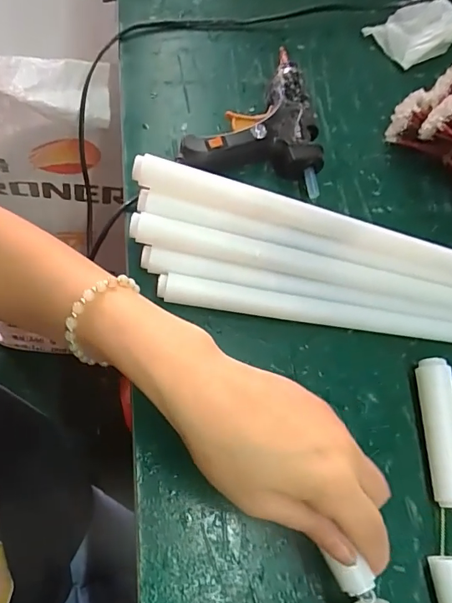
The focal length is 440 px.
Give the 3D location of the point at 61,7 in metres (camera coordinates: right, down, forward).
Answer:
(-0.210, -0.358, 0.561)

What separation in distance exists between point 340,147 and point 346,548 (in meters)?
0.29

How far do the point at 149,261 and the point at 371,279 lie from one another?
0.15 m

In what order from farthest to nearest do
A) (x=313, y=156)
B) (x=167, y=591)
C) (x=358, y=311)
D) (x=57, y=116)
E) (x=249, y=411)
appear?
(x=57, y=116)
(x=313, y=156)
(x=358, y=311)
(x=167, y=591)
(x=249, y=411)

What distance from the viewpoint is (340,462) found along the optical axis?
0.20 metres

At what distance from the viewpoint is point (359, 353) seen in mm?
312

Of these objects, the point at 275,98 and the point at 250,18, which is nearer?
the point at 275,98

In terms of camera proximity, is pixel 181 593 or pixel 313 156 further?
pixel 313 156

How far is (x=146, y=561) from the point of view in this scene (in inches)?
9.12

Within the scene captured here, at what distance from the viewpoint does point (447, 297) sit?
32.0 centimetres

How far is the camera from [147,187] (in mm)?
299

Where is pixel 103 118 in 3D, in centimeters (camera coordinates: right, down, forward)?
(-12.2, -17.2, 43.0)

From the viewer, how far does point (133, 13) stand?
41.7cm

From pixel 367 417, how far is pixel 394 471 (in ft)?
0.12

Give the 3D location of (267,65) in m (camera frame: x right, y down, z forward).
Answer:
(0.028, -0.195, 0.411)

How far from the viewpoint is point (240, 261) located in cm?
30.3

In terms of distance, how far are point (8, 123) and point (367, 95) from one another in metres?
0.35

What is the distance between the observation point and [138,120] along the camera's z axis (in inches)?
14.49

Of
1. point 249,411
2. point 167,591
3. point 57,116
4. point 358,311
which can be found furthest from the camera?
point 57,116

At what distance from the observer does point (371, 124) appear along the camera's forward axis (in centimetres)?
40.2

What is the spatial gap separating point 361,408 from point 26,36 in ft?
2.07

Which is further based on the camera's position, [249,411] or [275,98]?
[275,98]

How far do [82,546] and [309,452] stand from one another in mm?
341
